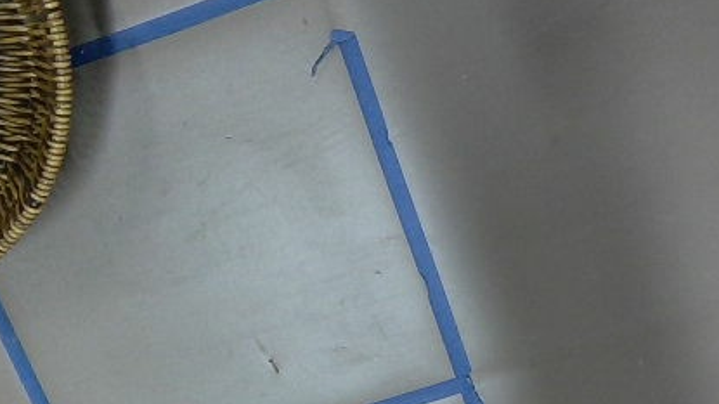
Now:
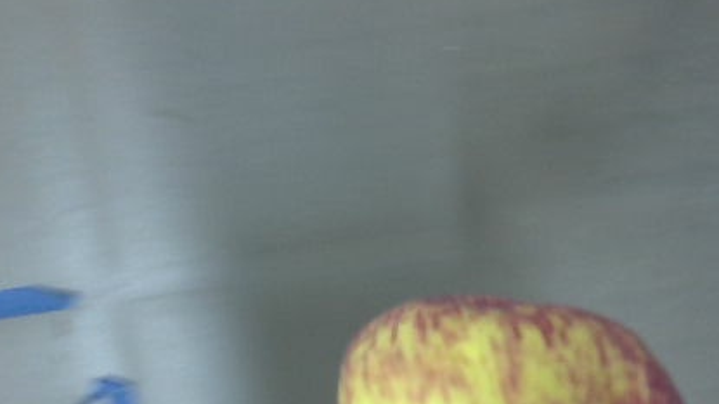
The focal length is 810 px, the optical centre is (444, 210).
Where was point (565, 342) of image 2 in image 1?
moved
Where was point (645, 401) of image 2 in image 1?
moved
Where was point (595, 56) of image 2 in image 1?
out of view
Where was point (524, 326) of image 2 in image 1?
moved
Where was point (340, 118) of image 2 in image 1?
out of view
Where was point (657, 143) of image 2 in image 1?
out of view
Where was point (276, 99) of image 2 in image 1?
out of view
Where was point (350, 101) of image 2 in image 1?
out of view
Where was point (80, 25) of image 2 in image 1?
out of view
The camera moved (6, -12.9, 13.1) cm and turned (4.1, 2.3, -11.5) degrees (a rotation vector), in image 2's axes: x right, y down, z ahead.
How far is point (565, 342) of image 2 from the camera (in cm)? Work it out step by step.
Match in image 1: it moved, so can't triangulate
Depth by eye ≈ 11.8 cm
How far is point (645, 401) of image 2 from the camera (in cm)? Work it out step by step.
Match in image 1: it moved, so can't triangulate
Depth by eye ≈ 11.5 cm
